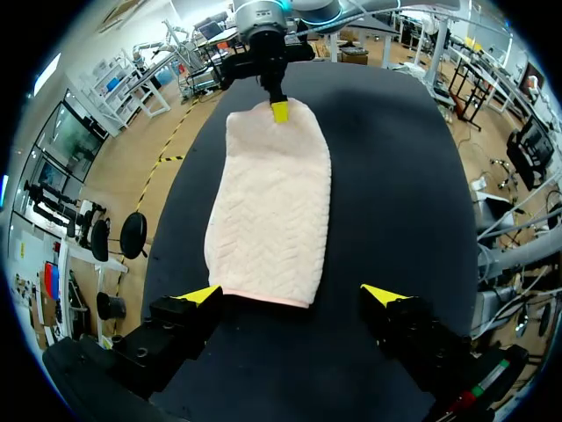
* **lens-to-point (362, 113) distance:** 36 cm
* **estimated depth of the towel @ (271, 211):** 29 cm
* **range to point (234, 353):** 23 cm
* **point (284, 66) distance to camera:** 23 cm
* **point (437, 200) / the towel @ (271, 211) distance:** 30 cm
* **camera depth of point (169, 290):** 28 cm
